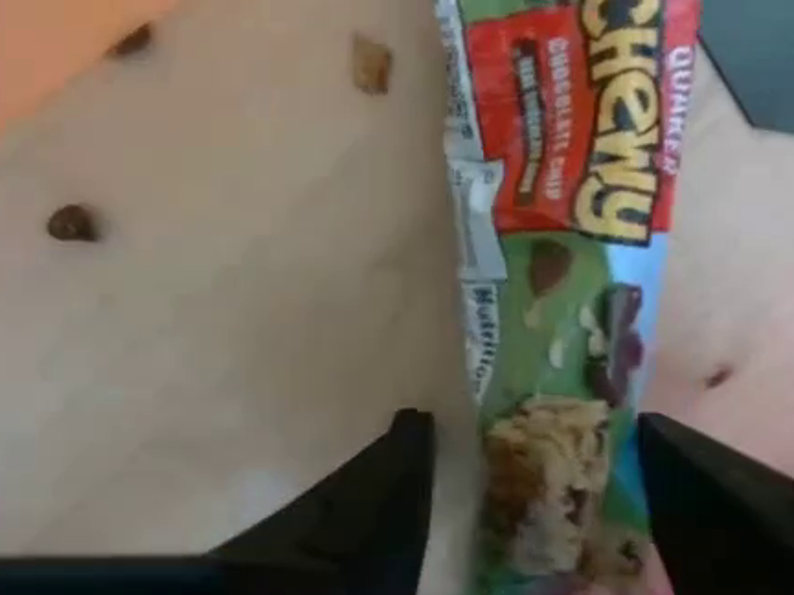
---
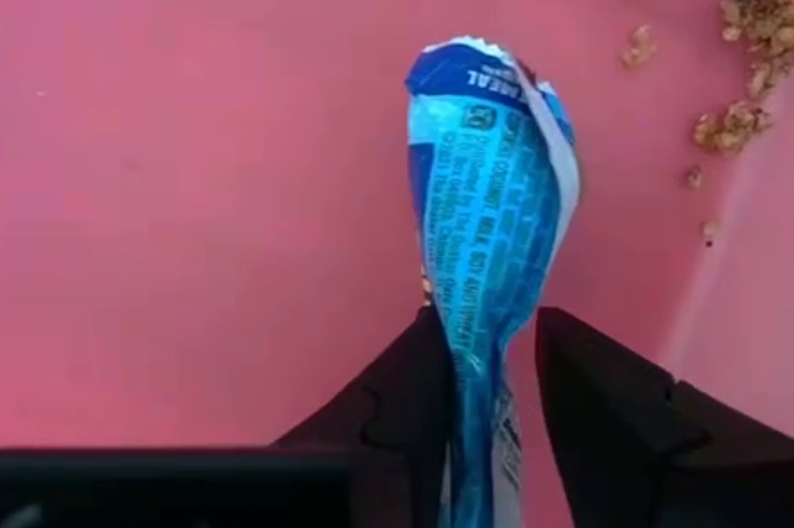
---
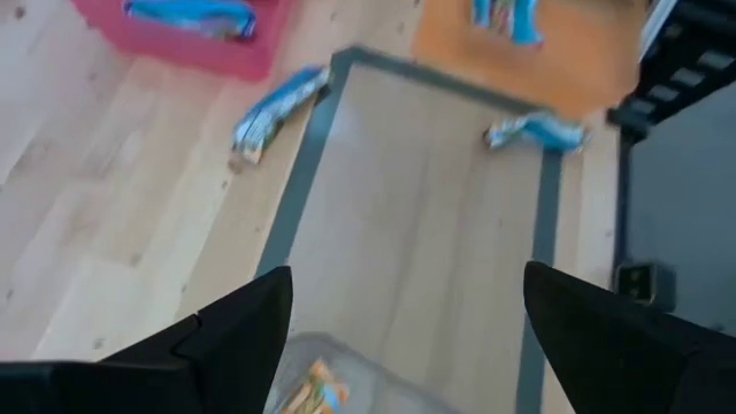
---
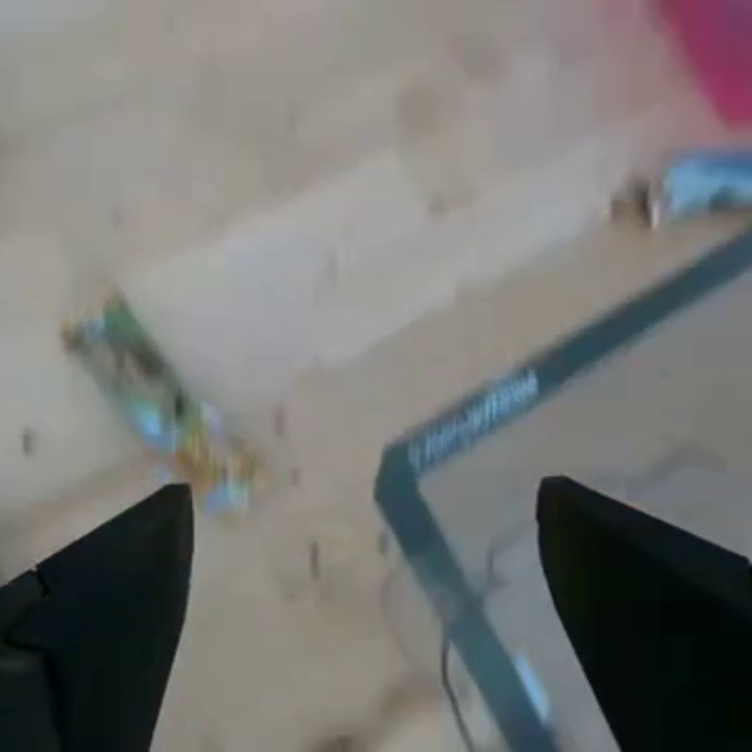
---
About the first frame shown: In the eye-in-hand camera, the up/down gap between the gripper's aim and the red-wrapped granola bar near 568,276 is 3 centimeters up.
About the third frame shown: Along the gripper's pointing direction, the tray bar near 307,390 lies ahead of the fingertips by 14 centimeters.
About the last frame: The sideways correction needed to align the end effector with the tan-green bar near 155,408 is 8 centimeters to the left.
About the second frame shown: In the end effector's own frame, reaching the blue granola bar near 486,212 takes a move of 0 centimeters to the left, 3 centimeters up and 1 centimeter back.
